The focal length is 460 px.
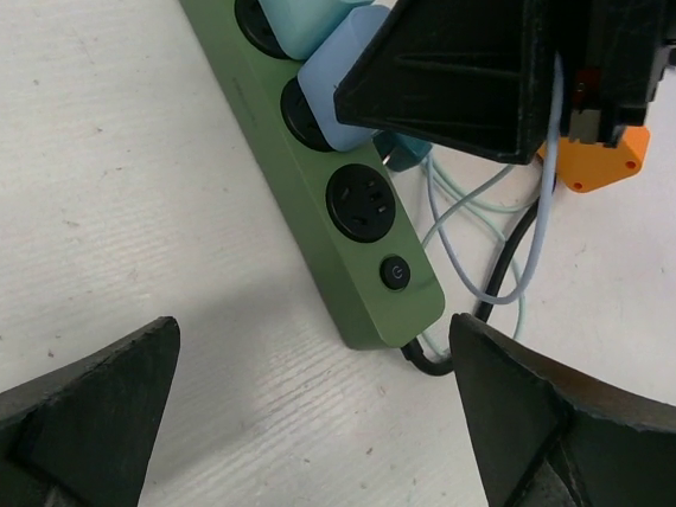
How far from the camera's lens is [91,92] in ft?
0.618

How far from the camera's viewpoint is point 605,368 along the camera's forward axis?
0.319 m

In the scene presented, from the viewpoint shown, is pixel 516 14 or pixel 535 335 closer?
pixel 516 14

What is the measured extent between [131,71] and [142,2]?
34mm

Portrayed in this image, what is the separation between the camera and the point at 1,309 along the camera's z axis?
0.536 ft

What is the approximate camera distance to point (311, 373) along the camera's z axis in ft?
0.706

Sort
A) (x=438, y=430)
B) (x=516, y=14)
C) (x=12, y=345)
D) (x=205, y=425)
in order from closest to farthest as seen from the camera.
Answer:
(x=516, y=14) < (x=12, y=345) < (x=205, y=425) < (x=438, y=430)

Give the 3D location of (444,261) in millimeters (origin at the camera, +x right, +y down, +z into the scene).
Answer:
(61, 4, 264)

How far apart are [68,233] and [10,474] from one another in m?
0.126

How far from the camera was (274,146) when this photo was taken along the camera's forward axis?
20.2cm

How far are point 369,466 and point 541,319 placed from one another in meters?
0.150

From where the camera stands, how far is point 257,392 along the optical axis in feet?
0.663

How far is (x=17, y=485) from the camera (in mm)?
73

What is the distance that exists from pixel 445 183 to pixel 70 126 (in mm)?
193

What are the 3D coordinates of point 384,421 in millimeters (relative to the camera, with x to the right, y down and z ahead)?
(23, 83, 230)

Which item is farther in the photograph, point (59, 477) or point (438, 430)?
point (438, 430)

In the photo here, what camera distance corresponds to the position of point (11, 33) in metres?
0.178

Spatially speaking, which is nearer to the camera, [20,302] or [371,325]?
[20,302]

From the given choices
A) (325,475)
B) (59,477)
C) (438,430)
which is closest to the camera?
(59,477)

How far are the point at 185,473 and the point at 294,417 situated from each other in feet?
0.163

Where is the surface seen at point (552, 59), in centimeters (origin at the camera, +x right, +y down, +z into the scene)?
(5.5, -5.0, 11.7)

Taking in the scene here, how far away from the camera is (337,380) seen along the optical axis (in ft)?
0.725

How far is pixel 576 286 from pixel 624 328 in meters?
0.059
